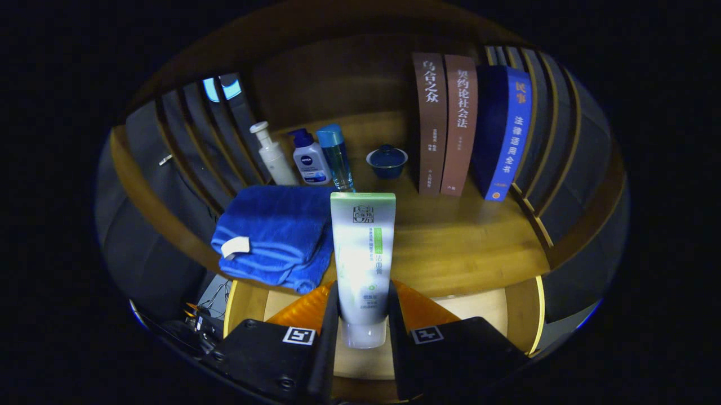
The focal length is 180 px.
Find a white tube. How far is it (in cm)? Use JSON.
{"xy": [361, 210], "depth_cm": 10.4}
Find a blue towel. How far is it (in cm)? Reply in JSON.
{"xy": [276, 214], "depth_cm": 23.4}
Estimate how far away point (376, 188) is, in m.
0.336
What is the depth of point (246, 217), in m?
0.234
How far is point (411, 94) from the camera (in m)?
0.289
